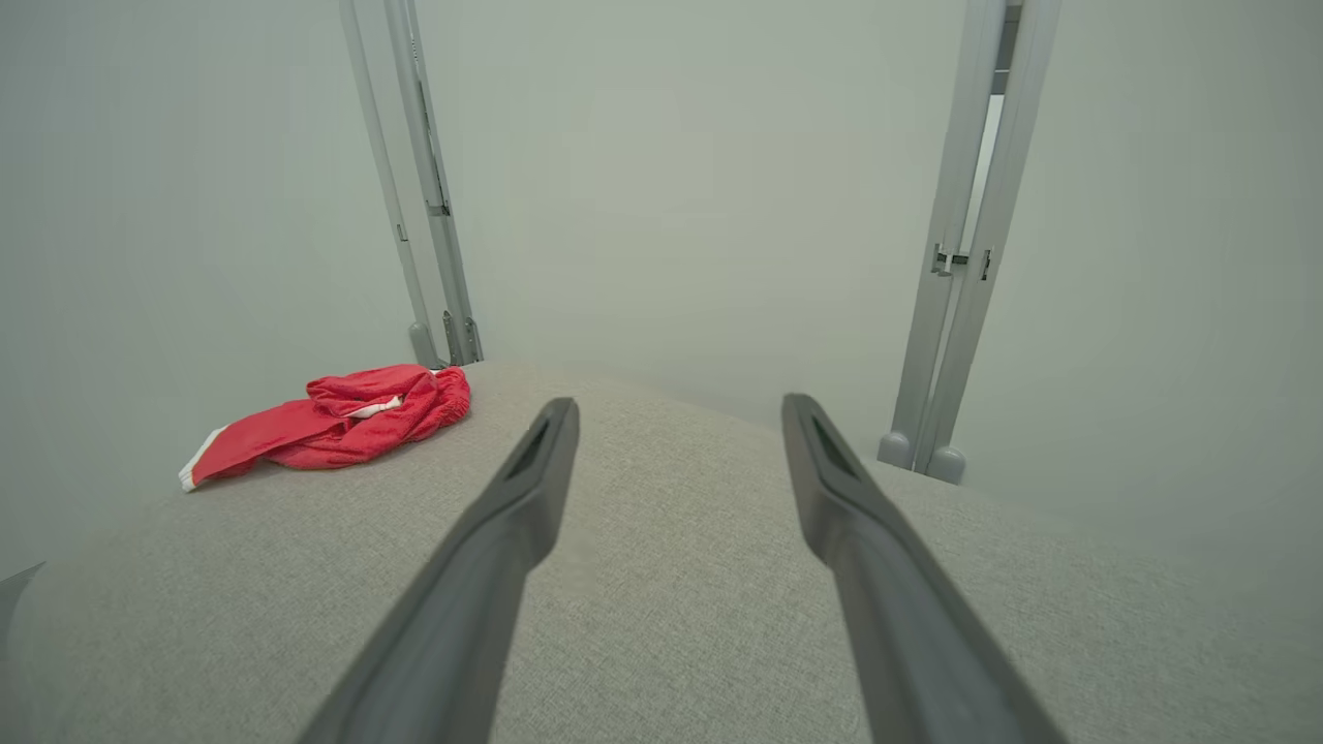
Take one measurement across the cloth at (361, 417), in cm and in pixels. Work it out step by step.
Actual size: about 25.0 cm
Endpoints: (203, 444), (470, 399)
Apparent size = sqrt((470 - 203)^2 + (444 - 399)^2) = 271 px
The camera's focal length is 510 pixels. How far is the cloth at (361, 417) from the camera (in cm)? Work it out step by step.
Depth = focal length * actual size / apparent size = 510 * 25.0 / 271 = 47.0 cm
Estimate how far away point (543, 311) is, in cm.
105.7
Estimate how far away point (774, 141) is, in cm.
65.7
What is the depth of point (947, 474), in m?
0.676
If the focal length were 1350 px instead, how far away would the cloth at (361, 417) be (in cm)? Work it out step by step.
Depth = focal length * actual size / apparent size = 1350 * 25.0 / 271 = 124.5 cm
